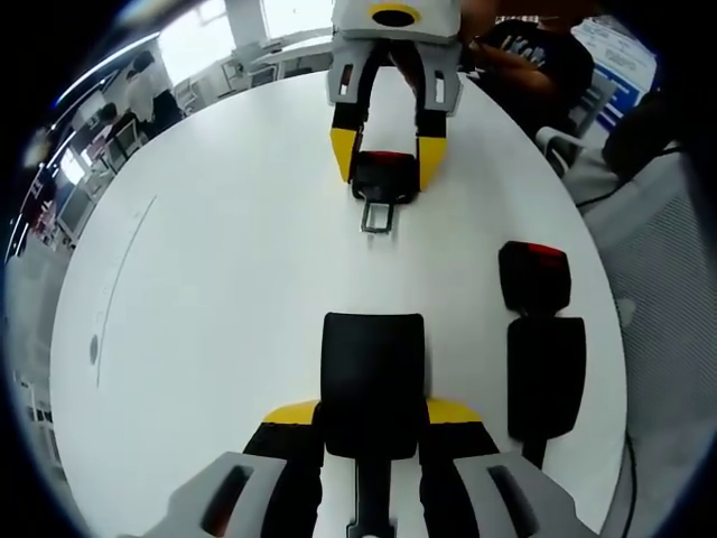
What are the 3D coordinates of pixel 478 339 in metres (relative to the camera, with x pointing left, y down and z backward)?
(-0.063, 0.031, -0.126)

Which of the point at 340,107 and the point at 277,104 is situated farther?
the point at 277,104

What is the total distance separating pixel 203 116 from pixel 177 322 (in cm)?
51.7

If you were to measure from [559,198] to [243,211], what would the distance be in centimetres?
30.3

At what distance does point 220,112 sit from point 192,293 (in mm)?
438

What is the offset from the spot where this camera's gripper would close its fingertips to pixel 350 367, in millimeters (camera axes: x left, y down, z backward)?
(12, -24, 18)

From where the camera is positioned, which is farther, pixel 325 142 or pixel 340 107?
pixel 325 142

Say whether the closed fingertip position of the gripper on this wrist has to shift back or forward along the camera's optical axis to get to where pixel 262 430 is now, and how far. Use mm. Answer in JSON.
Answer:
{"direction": "back", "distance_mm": 46}

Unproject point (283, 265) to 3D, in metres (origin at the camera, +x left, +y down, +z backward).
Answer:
(0.058, -0.014, -0.151)

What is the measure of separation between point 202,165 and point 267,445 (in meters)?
0.323

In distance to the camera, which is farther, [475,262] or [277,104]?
[277,104]

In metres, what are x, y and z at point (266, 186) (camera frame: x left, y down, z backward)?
(0.095, -0.090, -0.187)

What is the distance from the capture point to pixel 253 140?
23.0 centimetres

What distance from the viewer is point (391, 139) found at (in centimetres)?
20.9

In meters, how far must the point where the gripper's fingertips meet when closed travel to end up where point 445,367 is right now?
0.040

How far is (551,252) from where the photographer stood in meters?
0.124

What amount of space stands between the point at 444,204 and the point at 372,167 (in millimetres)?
62

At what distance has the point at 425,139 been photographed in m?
0.148

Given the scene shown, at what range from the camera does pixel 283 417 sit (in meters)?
0.081

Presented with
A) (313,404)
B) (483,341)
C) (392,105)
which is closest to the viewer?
(313,404)

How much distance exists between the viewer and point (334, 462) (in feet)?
0.332

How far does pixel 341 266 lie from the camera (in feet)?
0.488

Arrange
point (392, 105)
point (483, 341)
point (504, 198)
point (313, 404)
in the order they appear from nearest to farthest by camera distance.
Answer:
1. point (313, 404)
2. point (483, 341)
3. point (504, 198)
4. point (392, 105)

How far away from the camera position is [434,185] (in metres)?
0.177

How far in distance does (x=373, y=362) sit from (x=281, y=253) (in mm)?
101

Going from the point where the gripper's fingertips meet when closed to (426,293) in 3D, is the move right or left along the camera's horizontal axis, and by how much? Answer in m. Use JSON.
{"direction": "right", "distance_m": 0.029}

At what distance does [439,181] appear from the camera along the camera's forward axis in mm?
180
